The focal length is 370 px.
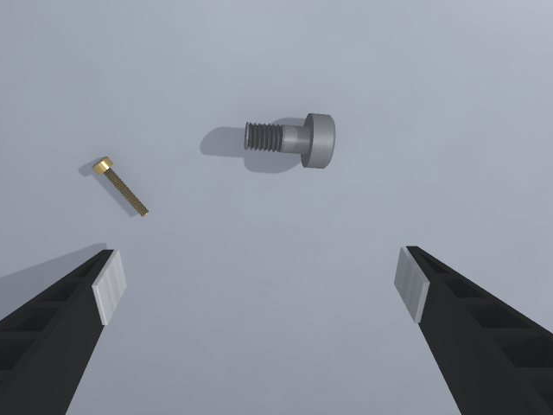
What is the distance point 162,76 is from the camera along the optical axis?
19.9 cm

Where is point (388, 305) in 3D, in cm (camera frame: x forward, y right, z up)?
(29.6, 8.7, -7.7)

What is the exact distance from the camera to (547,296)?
309 mm

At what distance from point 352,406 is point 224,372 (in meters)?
0.13

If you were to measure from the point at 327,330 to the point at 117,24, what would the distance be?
259 millimetres

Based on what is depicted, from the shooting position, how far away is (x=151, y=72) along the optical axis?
0.20 meters

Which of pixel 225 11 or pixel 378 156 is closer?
pixel 225 11

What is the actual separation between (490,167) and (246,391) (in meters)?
0.26

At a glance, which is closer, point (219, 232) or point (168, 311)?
point (219, 232)

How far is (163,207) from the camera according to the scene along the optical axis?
23.6 cm

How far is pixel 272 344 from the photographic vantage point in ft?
0.99

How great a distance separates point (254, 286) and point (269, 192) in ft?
0.26

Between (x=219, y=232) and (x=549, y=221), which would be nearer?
(x=219, y=232)

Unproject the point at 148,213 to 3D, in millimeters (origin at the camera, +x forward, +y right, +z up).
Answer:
(236, -85, -4)

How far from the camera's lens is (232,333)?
0.960 ft

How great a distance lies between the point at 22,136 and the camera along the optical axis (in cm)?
20.5

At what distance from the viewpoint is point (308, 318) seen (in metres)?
0.29
